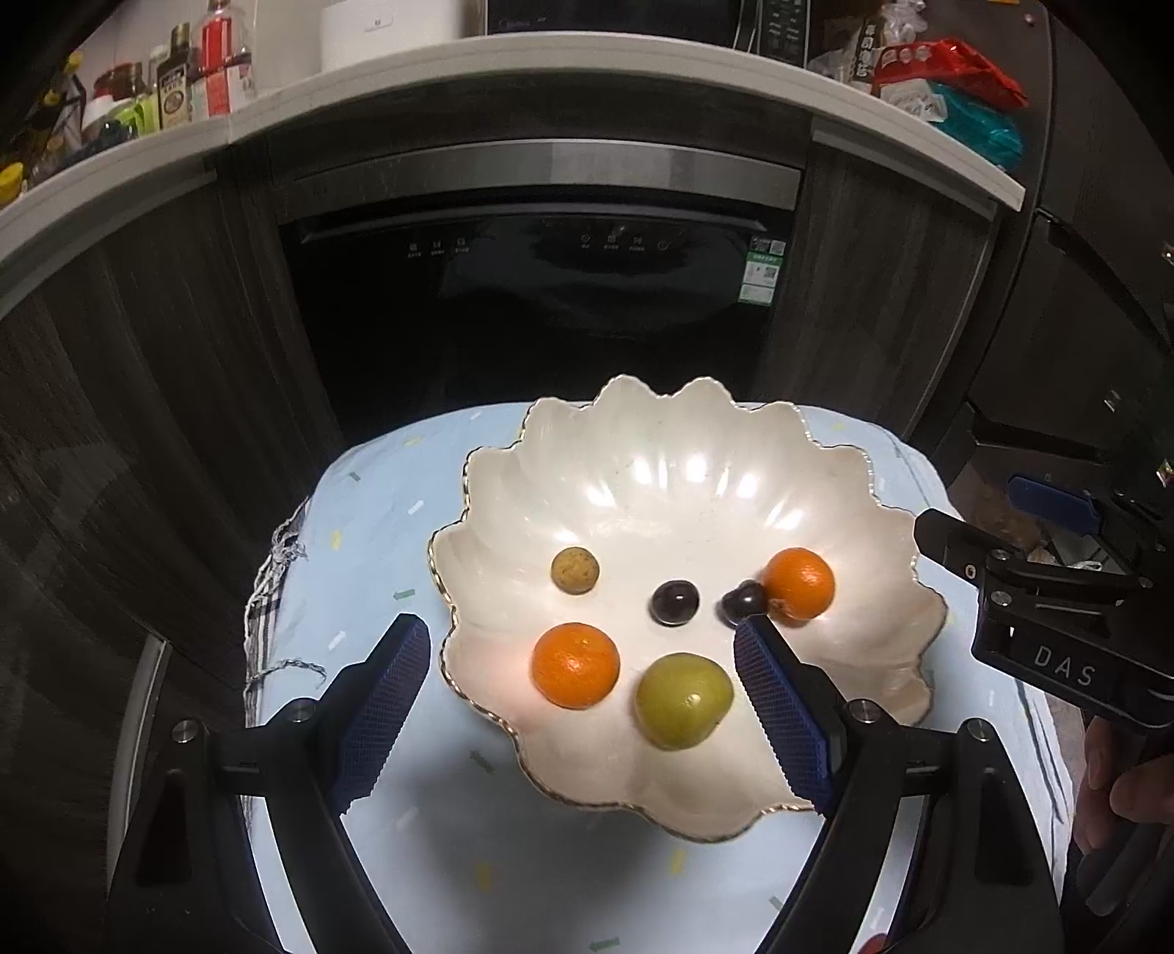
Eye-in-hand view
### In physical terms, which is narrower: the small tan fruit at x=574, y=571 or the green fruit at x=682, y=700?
The small tan fruit

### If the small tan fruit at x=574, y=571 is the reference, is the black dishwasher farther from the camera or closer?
Farther

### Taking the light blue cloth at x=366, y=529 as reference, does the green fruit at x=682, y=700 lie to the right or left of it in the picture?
Right

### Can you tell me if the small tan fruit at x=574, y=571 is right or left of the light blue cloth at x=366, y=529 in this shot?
Right

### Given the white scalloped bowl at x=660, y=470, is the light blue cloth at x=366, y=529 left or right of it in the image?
Left

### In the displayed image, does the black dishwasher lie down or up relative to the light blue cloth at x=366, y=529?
Up

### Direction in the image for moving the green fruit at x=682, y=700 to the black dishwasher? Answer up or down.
Up

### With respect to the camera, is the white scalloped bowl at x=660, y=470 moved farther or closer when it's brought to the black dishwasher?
Farther

